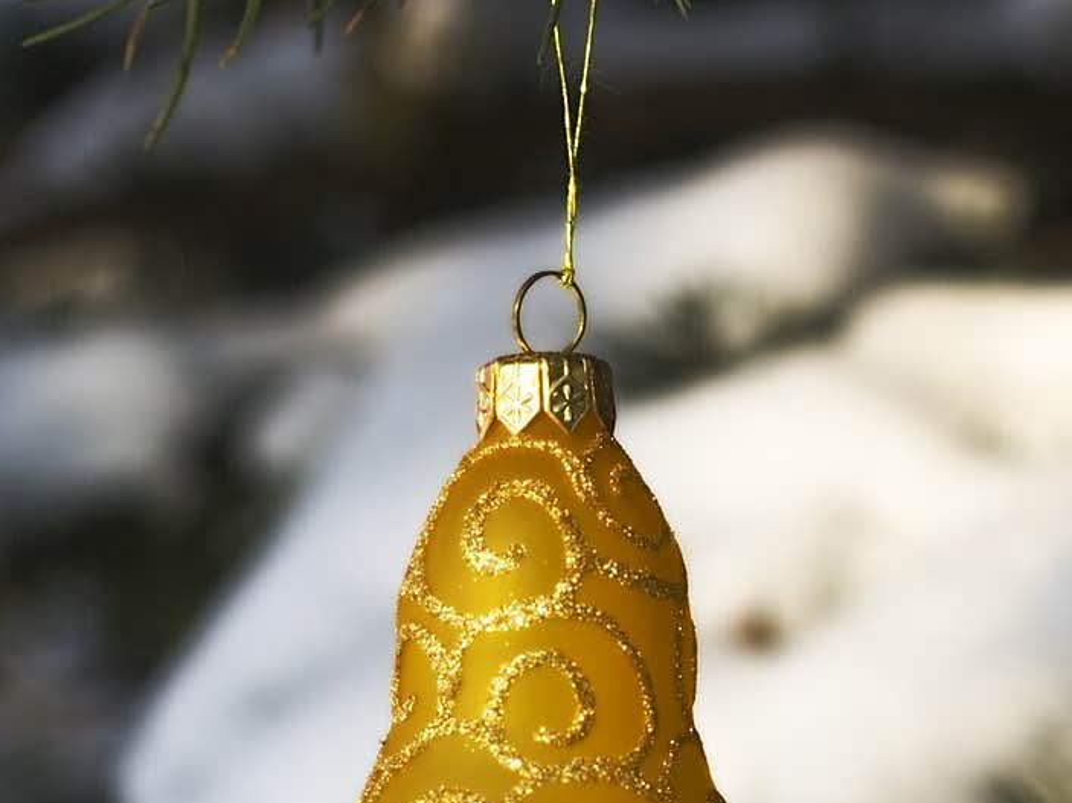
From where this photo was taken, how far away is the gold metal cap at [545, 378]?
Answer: Around 13.9 in.
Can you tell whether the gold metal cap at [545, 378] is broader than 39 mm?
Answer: No.
